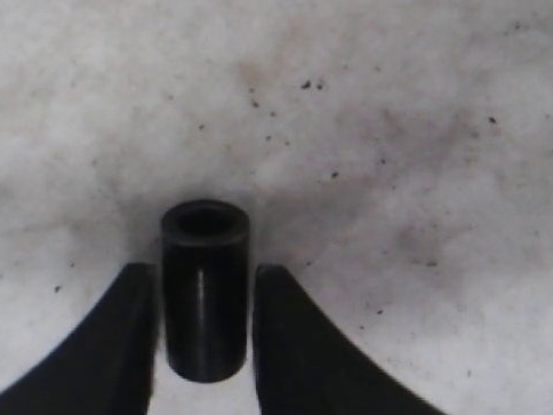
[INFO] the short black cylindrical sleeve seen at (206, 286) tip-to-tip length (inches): 1.4
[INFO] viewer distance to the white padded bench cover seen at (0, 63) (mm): 105
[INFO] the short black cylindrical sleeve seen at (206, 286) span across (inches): 0.7
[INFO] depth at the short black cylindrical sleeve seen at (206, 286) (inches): 4.2
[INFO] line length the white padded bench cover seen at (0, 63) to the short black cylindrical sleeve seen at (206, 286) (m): 0.057
